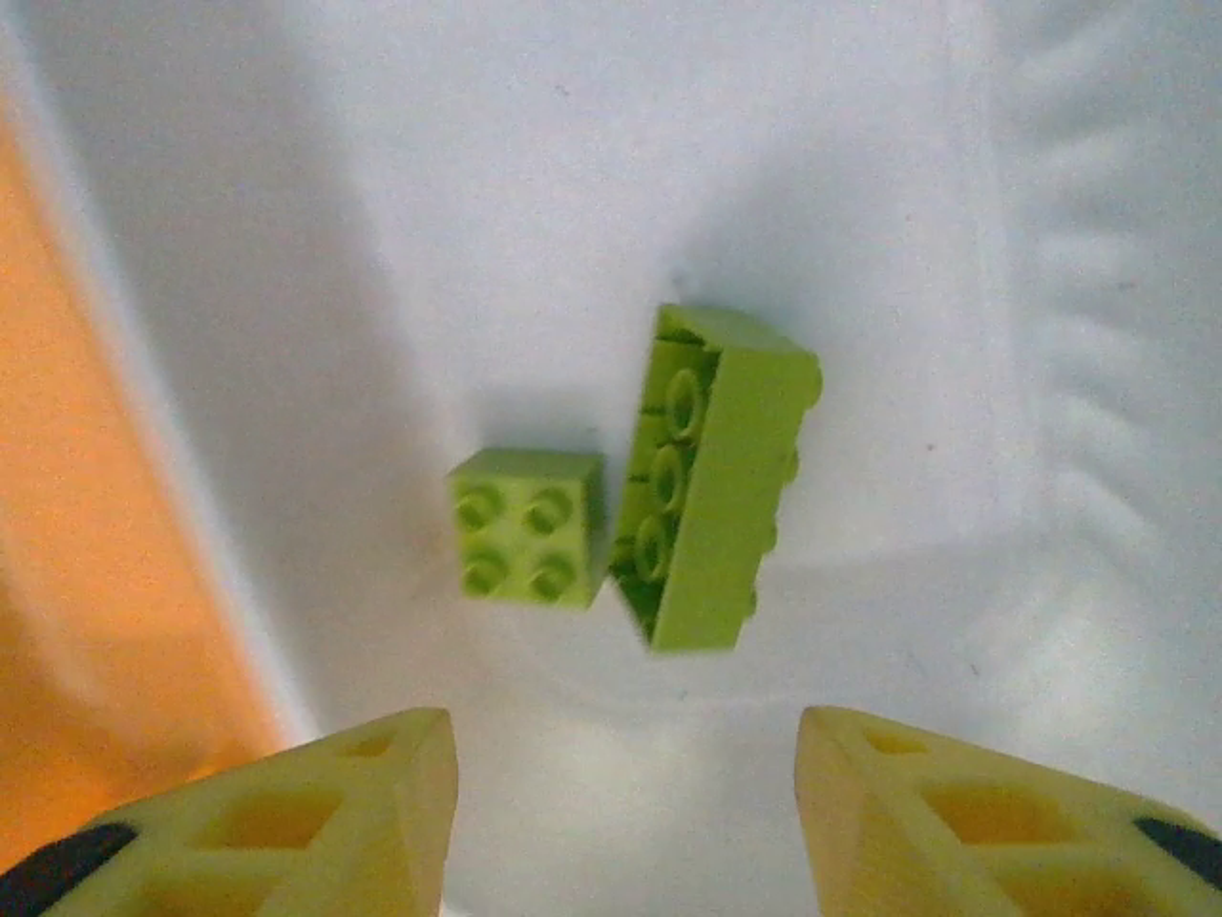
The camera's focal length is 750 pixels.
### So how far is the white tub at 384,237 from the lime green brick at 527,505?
Around 0.07 meters

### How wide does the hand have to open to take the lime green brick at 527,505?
Around 0.03 meters

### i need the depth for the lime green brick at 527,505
Around 0.16 meters

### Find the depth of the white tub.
Around 0.17 meters

